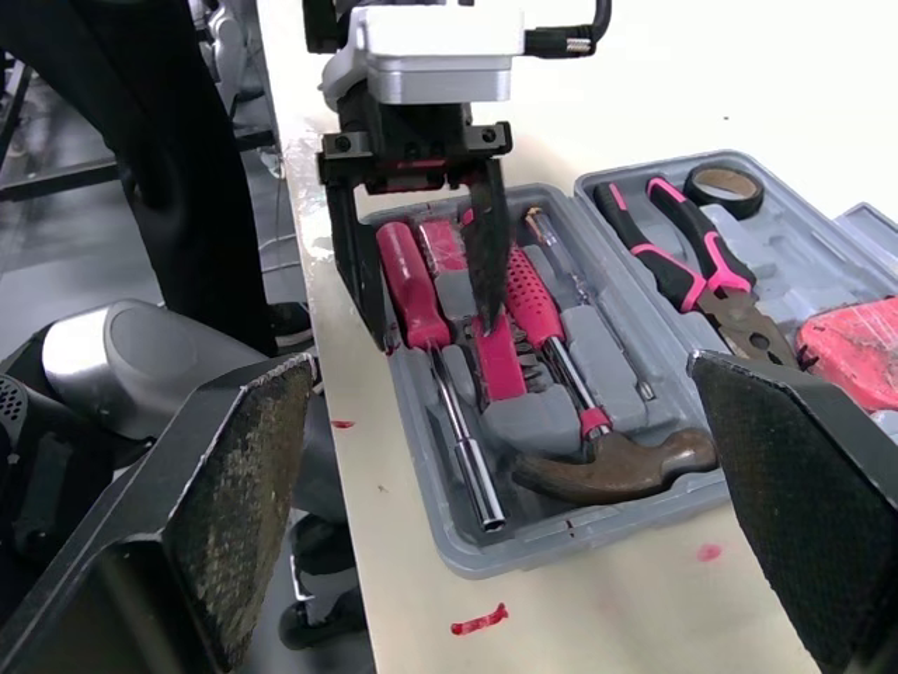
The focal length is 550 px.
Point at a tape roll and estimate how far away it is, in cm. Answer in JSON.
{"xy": [712, 183], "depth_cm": 30.9}
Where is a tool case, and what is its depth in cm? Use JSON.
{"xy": [815, 263], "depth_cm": 26.9}
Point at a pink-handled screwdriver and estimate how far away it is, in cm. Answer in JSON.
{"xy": [410, 284], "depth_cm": 26.1}
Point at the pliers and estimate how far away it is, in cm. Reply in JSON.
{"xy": [719, 291], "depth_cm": 25.8}
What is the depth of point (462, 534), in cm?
18.6
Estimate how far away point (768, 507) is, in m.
0.078
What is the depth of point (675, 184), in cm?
31.6
